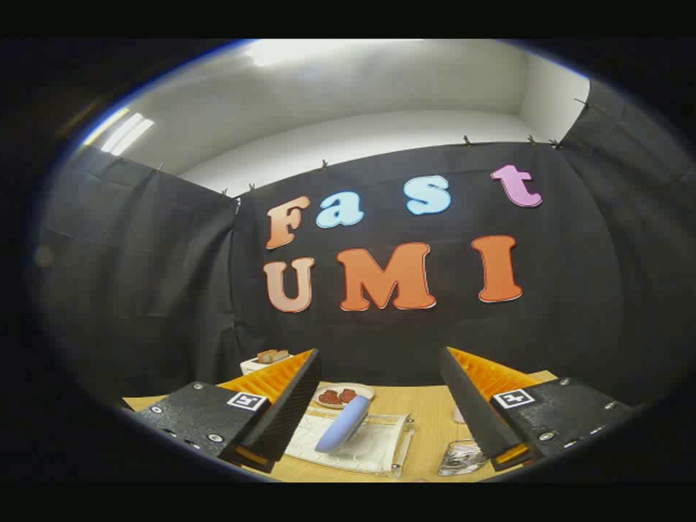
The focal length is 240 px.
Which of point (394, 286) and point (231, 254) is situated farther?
point (231, 254)

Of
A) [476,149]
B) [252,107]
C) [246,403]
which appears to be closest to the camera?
[246,403]

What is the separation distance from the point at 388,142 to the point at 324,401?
5.059ft

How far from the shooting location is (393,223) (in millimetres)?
808

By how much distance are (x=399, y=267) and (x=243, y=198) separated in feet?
3.156

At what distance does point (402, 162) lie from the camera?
835mm

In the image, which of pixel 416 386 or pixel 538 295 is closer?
pixel 538 295

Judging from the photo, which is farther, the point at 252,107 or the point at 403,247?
the point at 252,107

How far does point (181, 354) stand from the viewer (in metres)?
0.831

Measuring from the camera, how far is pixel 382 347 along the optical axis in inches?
29.73

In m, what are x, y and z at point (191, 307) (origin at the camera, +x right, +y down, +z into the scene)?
(-0.751, 0.240, 0.932)

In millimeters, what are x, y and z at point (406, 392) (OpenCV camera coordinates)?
(178, 489, 641)

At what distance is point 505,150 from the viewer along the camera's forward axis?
67.2 cm

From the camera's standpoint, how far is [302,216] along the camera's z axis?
0.981m

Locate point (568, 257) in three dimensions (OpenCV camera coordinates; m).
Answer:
(0.729, -0.027, 0.536)

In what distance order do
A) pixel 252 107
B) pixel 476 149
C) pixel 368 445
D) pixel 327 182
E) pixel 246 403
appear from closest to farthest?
pixel 246 403 < pixel 368 445 < pixel 476 149 < pixel 327 182 < pixel 252 107

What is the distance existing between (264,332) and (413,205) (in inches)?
34.15

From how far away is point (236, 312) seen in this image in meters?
1.077

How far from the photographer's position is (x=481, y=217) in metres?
0.687

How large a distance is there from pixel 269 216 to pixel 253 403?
1097 millimetres

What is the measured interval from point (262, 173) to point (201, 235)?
0.770m

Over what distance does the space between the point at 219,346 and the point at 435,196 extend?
122.7 cm

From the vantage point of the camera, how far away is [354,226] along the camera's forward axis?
0.868 metres
